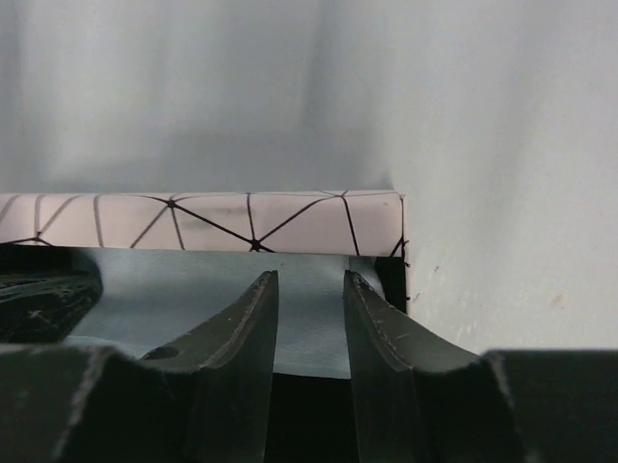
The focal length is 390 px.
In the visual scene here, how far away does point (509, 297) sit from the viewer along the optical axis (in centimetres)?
15.5

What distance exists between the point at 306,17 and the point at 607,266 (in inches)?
6.02

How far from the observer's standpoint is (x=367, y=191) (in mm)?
151

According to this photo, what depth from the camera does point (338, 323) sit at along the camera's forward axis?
163mm

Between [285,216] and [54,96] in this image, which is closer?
[285,216]

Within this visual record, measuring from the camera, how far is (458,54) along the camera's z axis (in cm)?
15.0

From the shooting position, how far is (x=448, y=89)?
0.152 metres

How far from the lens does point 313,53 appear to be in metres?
0.158

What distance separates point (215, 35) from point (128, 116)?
51 millimetres

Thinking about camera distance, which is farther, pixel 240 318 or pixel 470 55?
pixel 470 55

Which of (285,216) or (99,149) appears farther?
(99,149)

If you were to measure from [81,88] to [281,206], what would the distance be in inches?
4.33

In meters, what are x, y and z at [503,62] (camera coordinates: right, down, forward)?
(0.074, -0.064, 0.148)

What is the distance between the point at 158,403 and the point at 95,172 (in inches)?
6.19

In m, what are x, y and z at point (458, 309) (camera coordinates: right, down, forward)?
(0.061, 0.032, 0.158)

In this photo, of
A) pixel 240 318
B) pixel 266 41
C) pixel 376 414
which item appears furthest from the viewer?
pixel 266 41

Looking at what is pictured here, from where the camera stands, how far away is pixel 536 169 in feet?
0.491

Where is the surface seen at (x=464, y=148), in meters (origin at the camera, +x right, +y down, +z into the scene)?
(0.061, -0.033, 0.153)

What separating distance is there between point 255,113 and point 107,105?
0.067 metres

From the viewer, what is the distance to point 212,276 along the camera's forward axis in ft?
0.560

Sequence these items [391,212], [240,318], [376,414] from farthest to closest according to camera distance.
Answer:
[391,212] > [240,318] > [376,414]

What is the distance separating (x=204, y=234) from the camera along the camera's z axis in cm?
14.0

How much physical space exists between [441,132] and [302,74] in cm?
6.0
